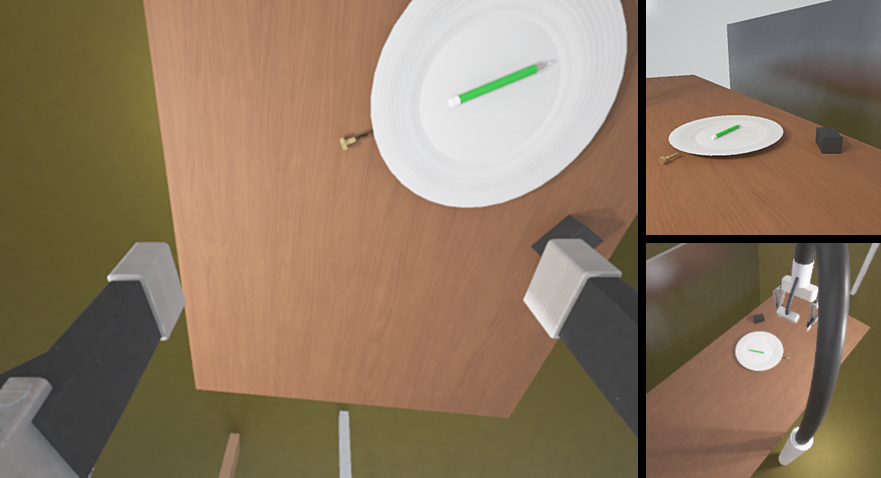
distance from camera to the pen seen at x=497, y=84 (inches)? 13.4
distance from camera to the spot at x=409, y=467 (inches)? 88.8
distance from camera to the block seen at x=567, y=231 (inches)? 16.1
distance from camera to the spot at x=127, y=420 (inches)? 82.6
